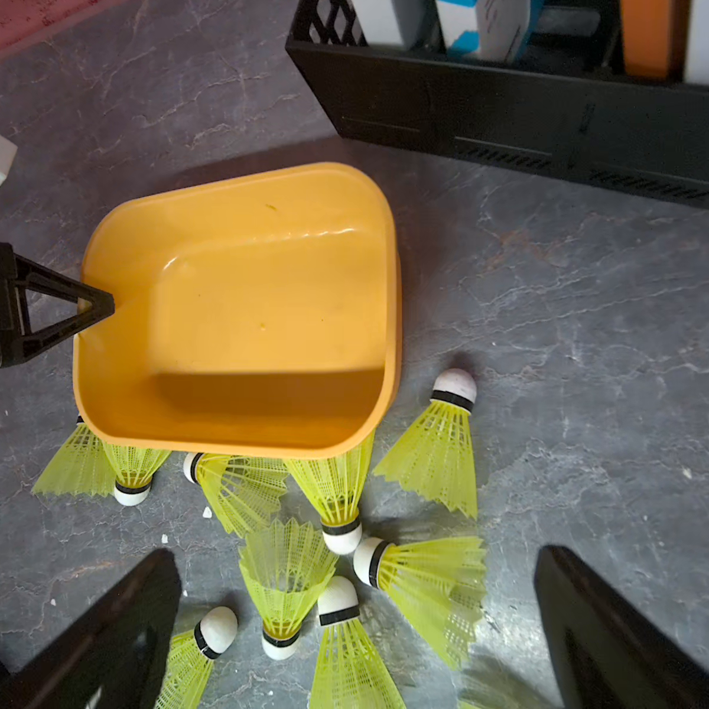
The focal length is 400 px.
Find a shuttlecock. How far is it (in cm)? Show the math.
Position in the image: (286, 557)
Opposite edges: (238, 565), (315, 603)
Size in pixels = sqrt((315 - 238)^2 + (603 - 565)^2) = 86 px
Actual size: about 5.9 cm
Depth = focal length * actual size / size in pixels = 400 * 5.9 / 86 = 27.4 cm
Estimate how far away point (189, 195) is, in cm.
27.4
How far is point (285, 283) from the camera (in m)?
0.311
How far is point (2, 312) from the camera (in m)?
0.227
